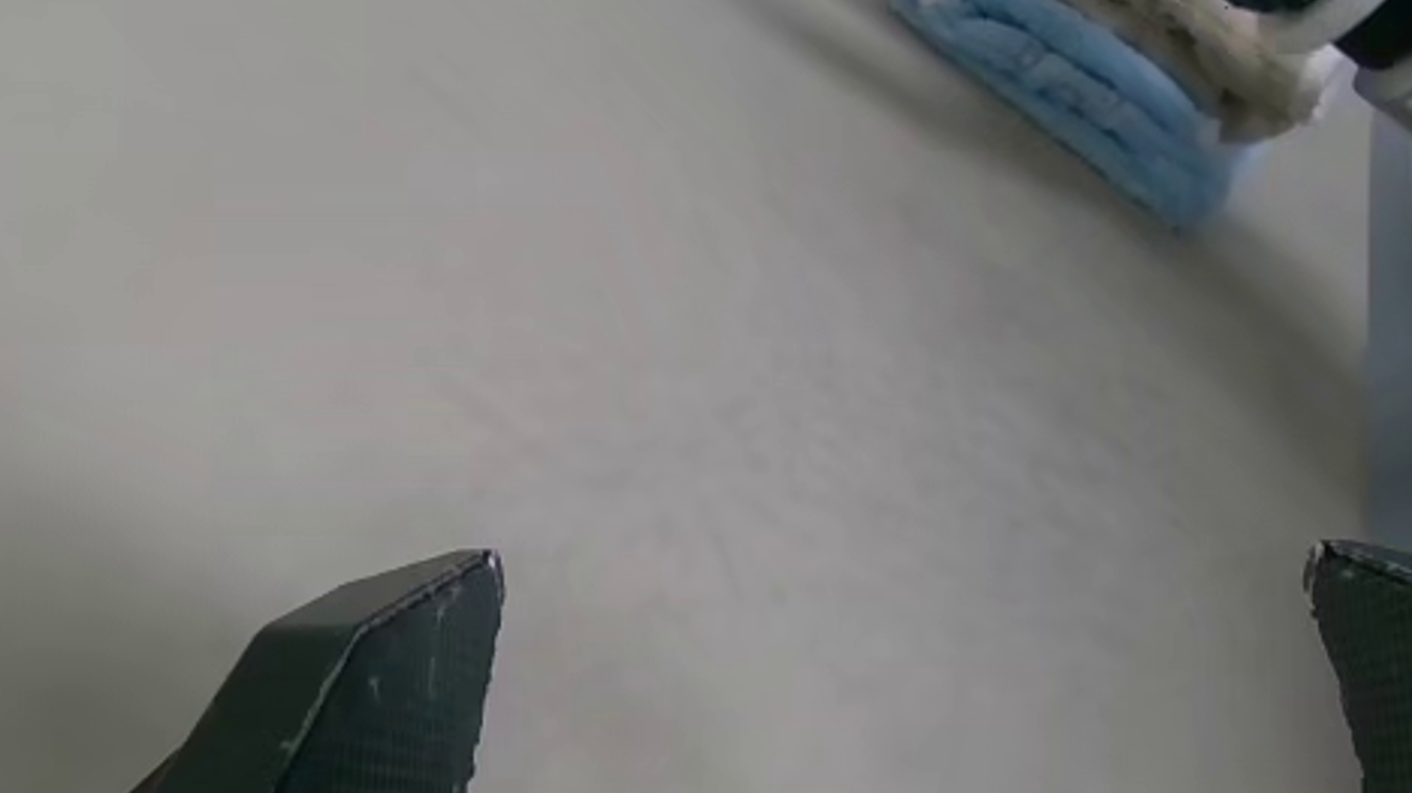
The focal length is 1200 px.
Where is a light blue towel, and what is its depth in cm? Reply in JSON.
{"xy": [1066, 67], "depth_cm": 43.0}
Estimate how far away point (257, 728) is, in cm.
6.7
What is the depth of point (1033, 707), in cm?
25.3
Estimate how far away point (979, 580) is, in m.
0.270
